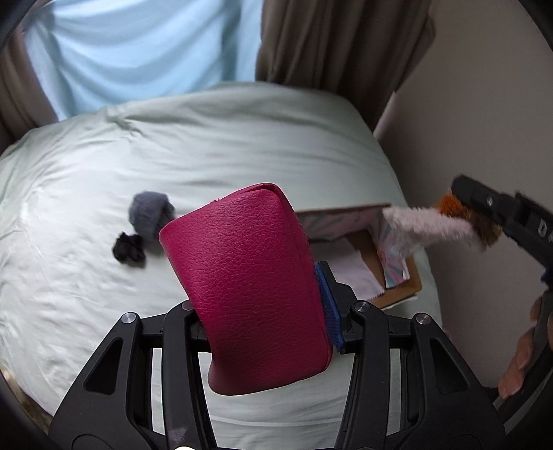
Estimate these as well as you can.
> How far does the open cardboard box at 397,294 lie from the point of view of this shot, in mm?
281 millimeters
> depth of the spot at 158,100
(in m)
0.518 meters
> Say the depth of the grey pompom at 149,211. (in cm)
32.5 centimeters
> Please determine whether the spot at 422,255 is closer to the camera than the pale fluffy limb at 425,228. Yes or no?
no
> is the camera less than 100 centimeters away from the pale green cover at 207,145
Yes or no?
yes
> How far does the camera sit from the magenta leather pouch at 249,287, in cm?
7.7 centimeters
